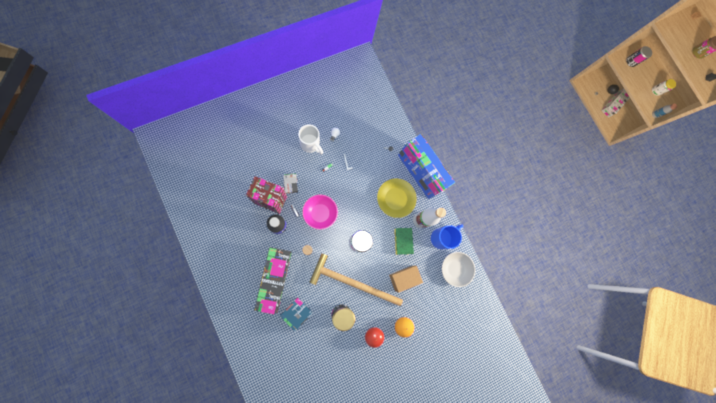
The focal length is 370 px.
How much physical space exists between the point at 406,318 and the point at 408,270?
0.544 ft

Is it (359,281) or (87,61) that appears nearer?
(359,281)

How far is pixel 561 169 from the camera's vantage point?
241.7 centimetres

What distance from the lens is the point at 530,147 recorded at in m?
2.42

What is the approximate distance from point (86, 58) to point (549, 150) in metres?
2.93

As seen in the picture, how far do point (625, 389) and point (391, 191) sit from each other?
207.5 cm

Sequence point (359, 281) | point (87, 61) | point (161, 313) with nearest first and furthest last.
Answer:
1. point (359, 281)
2. point (161, 313)
3. point (87, 61)

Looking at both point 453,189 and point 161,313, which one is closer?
point 161,313

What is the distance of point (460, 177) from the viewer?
232.5 cm

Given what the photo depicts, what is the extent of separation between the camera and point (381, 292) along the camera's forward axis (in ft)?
4.28

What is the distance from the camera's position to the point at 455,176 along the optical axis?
7.620 feet

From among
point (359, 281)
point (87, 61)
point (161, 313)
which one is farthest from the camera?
point (87, 61)

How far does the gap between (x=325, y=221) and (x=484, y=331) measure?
71.0 cm

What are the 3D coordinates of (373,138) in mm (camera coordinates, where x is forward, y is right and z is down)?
(1418, 60, -242)

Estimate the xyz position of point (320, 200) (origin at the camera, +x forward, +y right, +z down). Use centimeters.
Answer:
(134.1, -13.6, -0.4)

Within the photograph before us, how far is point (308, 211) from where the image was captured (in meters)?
1.33

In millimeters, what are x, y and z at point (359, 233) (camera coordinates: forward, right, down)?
(1241, 4, 107)

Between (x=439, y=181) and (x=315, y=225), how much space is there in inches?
18.29

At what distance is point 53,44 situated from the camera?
2.16 m

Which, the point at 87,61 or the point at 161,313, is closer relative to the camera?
the point at 161,313

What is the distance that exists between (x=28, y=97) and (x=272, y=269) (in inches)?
71.55

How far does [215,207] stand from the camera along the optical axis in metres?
1.31

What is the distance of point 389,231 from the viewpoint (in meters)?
1.37
